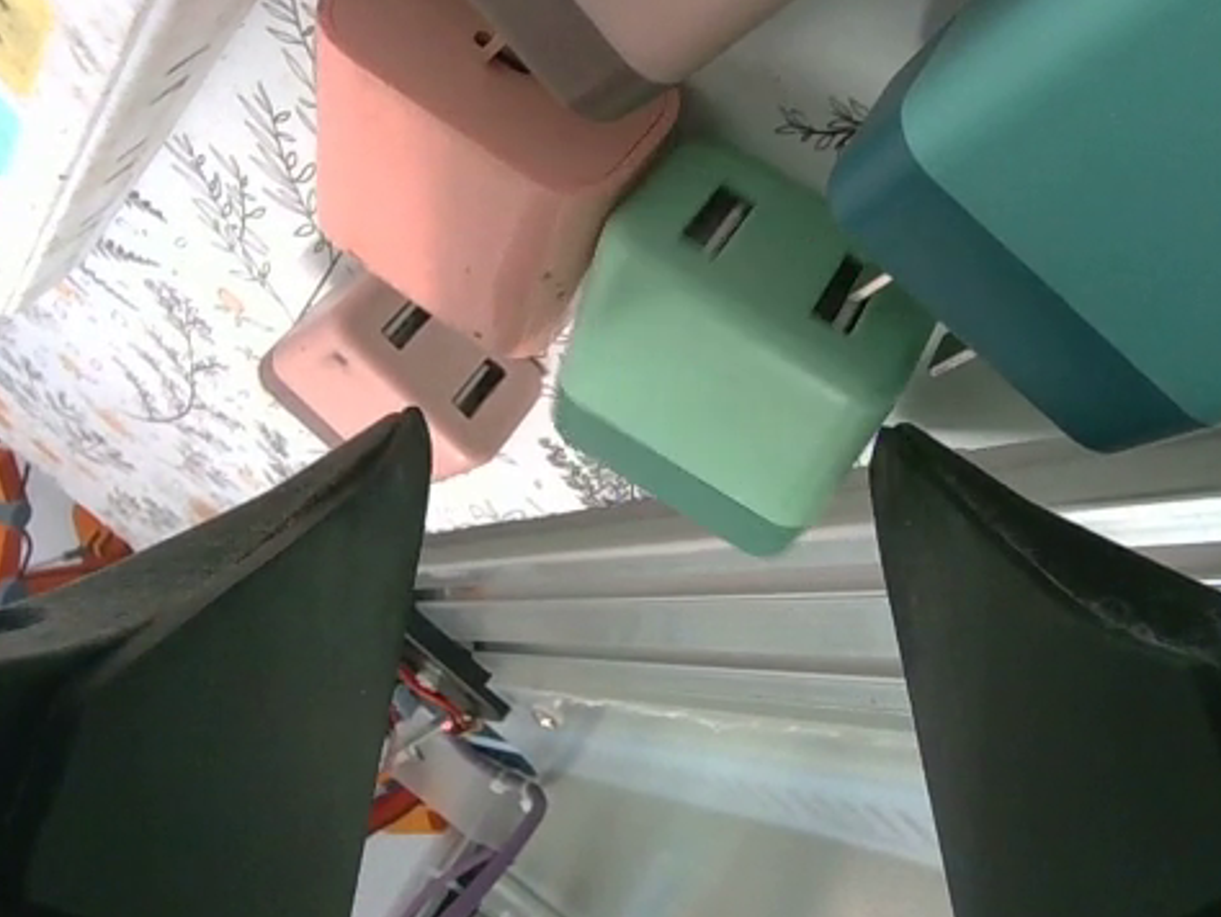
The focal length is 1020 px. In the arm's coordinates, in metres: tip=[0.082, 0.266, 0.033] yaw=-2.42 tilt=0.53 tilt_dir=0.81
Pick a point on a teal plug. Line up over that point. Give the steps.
Teal plug: pixel (727, 377)
Where the gripper would land: (650, 445)
Offset right in the picture ~ 0.011 m
Offset up in the picture ~ 0.028 m
Picture right, in the arm's axes = (cos(yaw), sin(yaw)) = (cos(-2.42), sin(-2.42)) = (-0.751, -0.661)
Picture up, in the arm's axes = (-sin(yaw), cos(yaw)) = (0.661, -0.751)
Move = offset right * picture right + offset up * picture up = 0.011 * (-0.751, -0.661) + 0.028 * (0.661, -0.751) = (0.010, -0.028) m
New position = tip + move = (0.082, 0.266) + (0.010, -0.028) = (0.092, 0.238) m
Length of the move = sqrt(0.010**2 + (-0.028)**2) = 0.030 m
Lined up before the move (within 0.02 m)? 0.030 >= 0.02, so no
